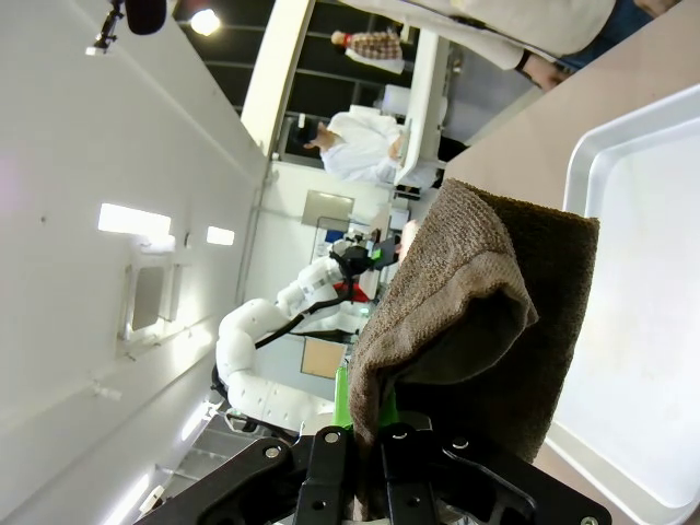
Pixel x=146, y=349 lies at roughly 3.09 m from the camera.
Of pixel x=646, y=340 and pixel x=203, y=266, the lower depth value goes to pixel x=646, y=340.
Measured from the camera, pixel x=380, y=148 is 2.37 m away.
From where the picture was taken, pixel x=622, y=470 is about 0.27 m away.
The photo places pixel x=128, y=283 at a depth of 2.67 m.
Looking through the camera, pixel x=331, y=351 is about 3.20 m away.
